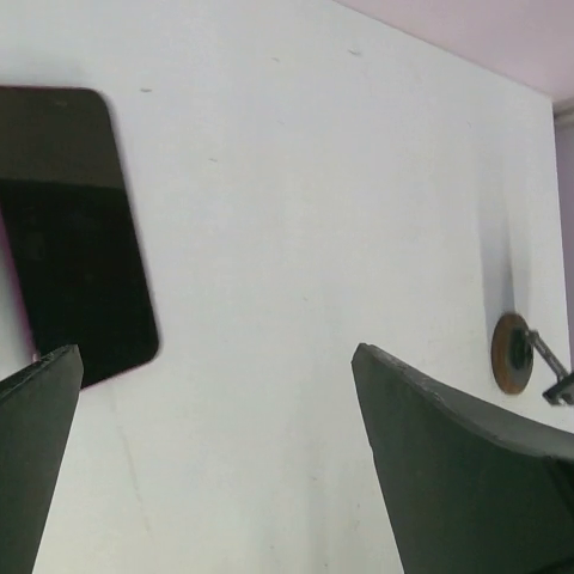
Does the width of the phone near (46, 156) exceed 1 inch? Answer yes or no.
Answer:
yes
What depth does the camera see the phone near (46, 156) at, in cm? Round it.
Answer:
23 centimetres
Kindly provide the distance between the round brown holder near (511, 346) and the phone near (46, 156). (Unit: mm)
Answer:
512 millimetres
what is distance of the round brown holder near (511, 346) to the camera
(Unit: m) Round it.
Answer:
0.51 metres
